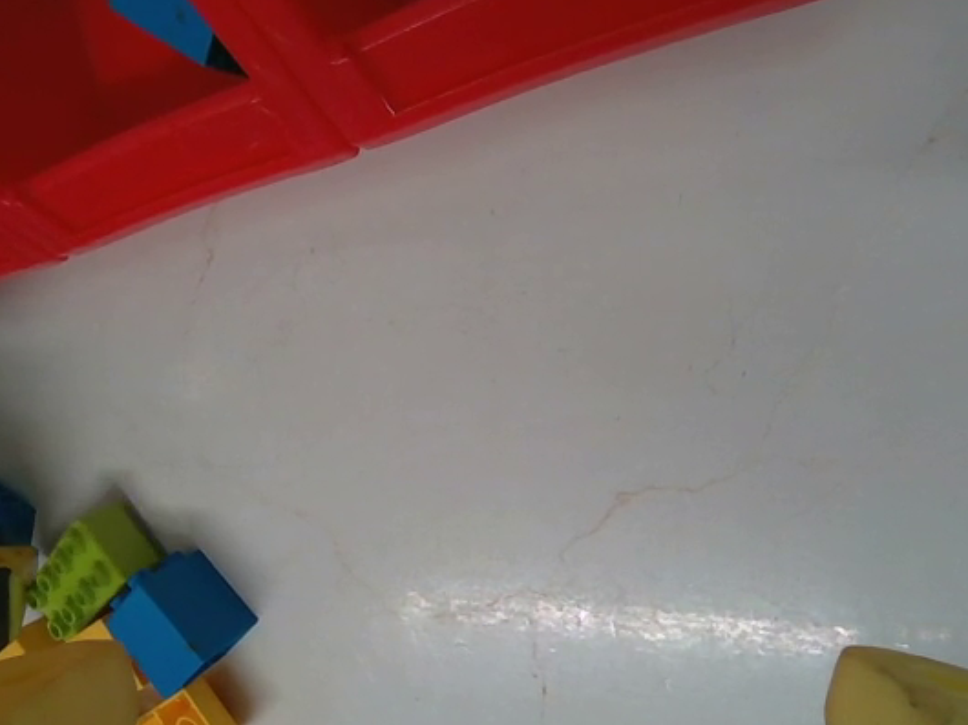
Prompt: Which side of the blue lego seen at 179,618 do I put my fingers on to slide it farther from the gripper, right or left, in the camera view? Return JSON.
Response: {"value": "right"}

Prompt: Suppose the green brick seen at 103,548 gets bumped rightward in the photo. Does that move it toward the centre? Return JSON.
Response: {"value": "yes"}

